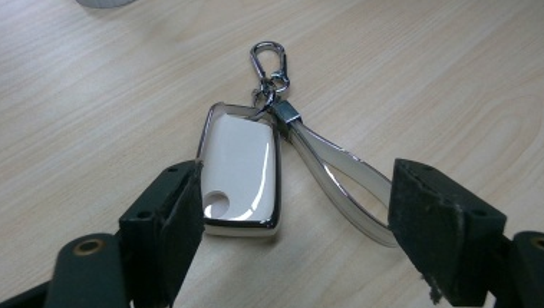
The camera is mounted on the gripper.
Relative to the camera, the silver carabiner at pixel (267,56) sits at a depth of 20.1 centimetres.
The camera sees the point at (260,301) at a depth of 12.6 centimetres.
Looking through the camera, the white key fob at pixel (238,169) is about 14.6 centimetres away.
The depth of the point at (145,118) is 17.6 centimetres.
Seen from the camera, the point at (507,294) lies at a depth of 6.1 centimetres.
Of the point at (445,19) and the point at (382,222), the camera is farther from the point at (445,19).
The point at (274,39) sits 20.9 centimetres from the camera.
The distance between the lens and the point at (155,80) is 19.0 centimetres.
